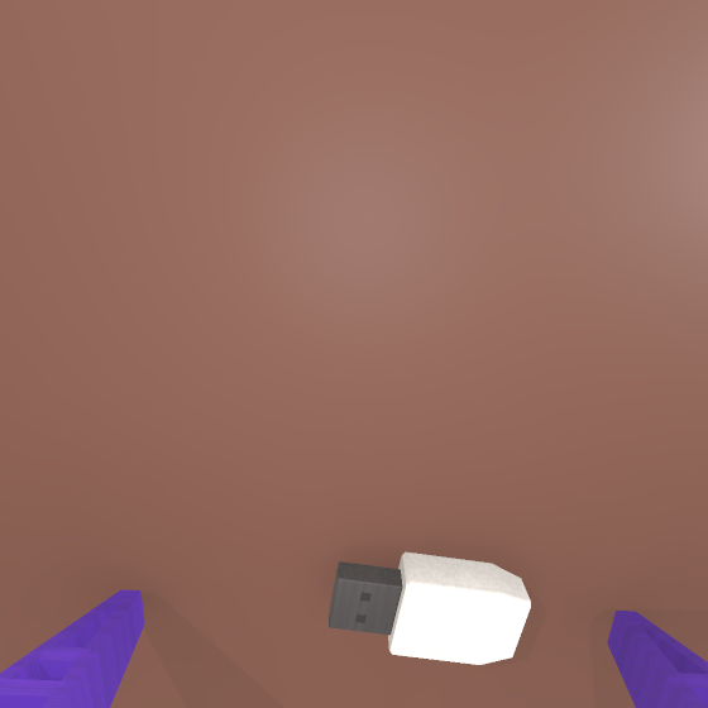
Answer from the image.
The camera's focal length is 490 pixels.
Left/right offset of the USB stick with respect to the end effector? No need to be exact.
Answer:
1 cm right.
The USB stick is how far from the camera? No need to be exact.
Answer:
Roughly 9 cm.
